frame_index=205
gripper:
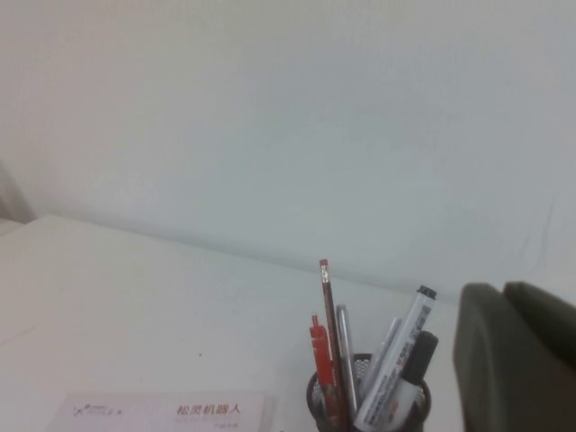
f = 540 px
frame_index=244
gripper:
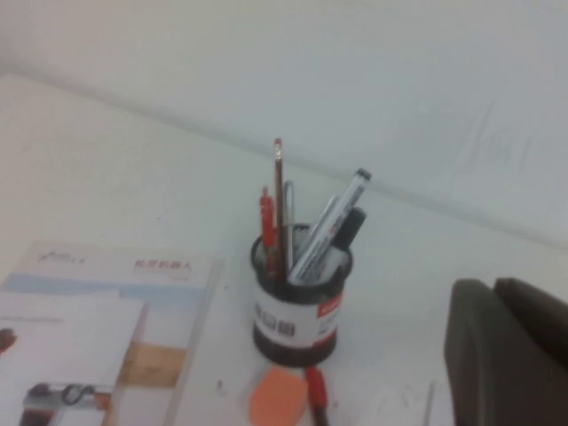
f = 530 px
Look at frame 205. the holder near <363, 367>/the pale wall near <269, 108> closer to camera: The holder
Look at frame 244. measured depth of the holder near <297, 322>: 43.0 cm
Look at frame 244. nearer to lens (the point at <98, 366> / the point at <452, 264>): The point at <98, 366>
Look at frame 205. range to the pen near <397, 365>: 37.3 cm
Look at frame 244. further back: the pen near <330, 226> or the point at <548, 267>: The point at <548, 267>
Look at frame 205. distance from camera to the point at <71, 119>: 78.4 cm
